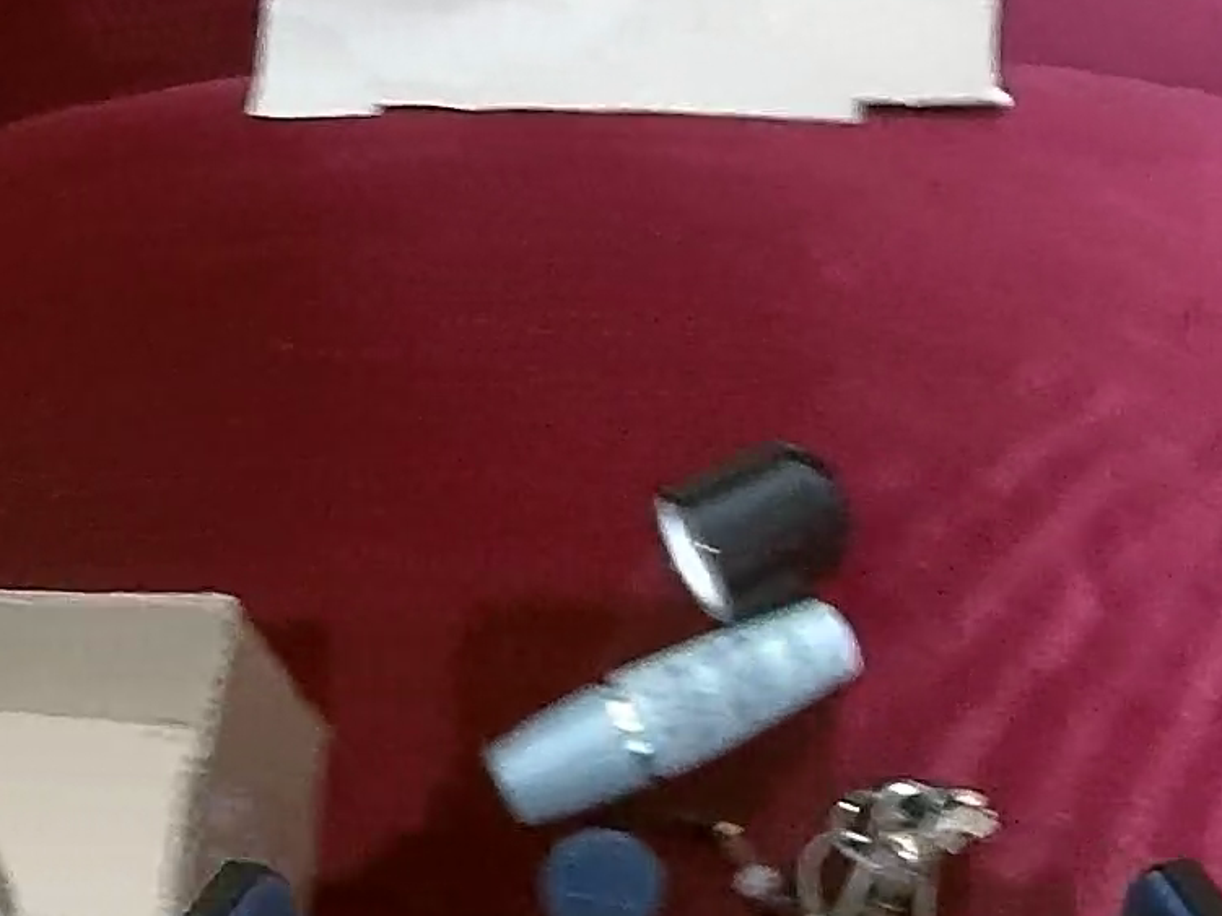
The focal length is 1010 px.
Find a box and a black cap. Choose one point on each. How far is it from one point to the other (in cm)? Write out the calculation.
Box: at (126, 747), depth ≈ 22.9 cm
Black cap: at (757, 527), depth ≈ 23.1 cm
Difference in the image plane ≈ 17.4 cm
Depth difference = 23.1 - 22.9 = 0.2 cm
Total distance = √(difference in the image plane² + depth difference²) = √(17.4² + 0.2²) = 17.4 cm
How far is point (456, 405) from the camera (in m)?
0.287
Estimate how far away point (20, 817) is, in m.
0.218
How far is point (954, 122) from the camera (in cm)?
35.8
